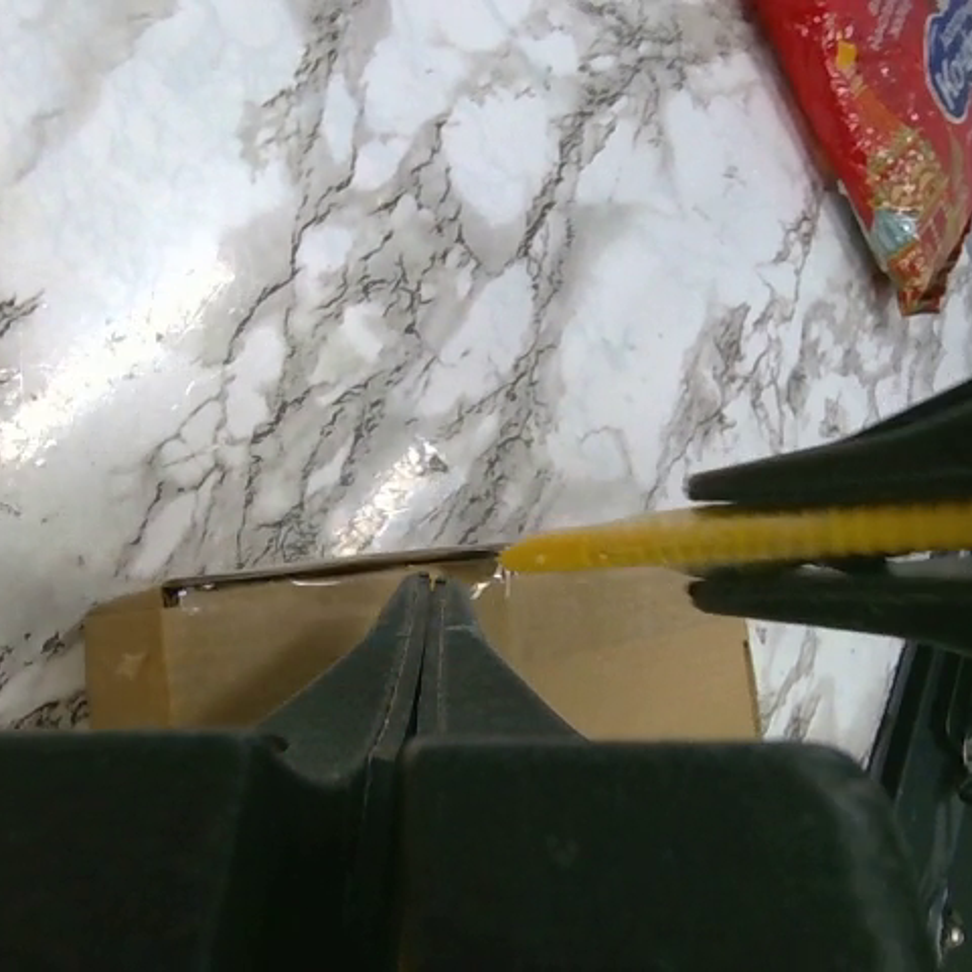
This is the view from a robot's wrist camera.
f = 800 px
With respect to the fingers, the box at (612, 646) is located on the right.
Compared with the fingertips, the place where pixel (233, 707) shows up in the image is lower.
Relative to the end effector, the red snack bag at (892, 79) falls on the right.
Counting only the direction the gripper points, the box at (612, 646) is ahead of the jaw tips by 1.8 centimetres.
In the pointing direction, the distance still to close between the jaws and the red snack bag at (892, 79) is 36.1 centimetres.
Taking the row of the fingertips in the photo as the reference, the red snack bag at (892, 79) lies above it.
